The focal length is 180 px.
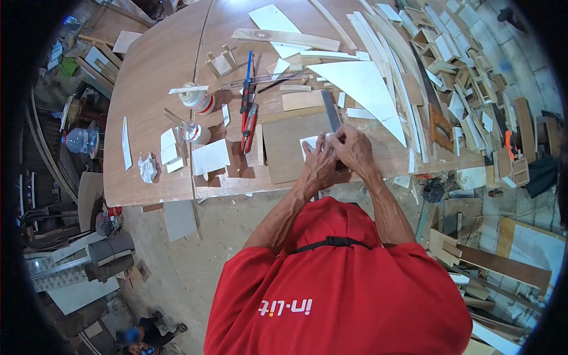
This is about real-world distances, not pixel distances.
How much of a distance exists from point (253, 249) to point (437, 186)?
1.549 m

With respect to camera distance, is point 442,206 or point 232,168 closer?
point 232,168

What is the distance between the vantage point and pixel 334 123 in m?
0.507

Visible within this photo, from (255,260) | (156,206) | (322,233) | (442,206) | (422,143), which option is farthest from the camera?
(442,206)

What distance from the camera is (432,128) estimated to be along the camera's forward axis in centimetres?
44.0

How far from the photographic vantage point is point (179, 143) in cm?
56.7

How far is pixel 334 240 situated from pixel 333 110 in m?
0.371

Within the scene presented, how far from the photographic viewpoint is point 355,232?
1.353 ft

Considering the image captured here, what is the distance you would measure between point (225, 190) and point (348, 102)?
1.602 feet

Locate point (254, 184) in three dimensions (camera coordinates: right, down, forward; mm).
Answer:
(-122, 3, 553)

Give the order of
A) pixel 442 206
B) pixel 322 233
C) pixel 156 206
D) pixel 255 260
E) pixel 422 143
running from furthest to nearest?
pixel 442 206 → pixel 156 206 → pixel 422 143 → pixel 322 233 → pixel 255 260

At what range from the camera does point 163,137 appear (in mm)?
538

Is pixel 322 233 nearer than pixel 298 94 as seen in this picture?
Yes

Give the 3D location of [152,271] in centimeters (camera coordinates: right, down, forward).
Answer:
(-158.5, 98.9, 140.1)

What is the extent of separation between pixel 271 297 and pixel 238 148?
1.502 ft

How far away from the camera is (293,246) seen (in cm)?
40.3

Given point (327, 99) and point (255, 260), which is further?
point (327, 99)

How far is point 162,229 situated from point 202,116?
149.4 cm

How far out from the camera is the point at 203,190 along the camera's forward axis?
56.8 centimetres

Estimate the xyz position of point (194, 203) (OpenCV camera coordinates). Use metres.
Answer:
(-0.837, 0.166, 1.363)

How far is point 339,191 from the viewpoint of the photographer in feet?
4.279

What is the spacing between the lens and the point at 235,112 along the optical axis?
54.9 cm

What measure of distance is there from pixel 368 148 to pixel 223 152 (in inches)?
15.44
